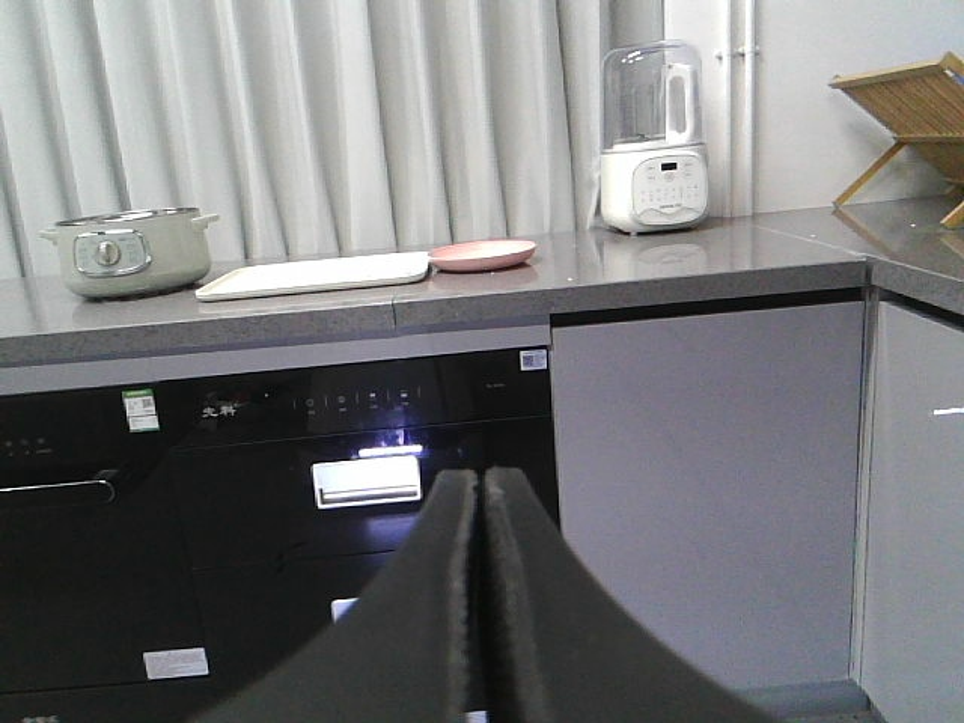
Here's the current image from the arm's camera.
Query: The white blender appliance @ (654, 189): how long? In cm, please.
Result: Around 35.8 cm.
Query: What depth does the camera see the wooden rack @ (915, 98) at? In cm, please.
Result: Around 137.8 cm.
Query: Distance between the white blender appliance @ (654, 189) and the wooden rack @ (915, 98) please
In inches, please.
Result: Around 19.1 in.
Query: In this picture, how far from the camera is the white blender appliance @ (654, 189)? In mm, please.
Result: Around 1463 mm.
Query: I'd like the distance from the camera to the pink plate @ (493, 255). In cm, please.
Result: Around 124.2 cm.
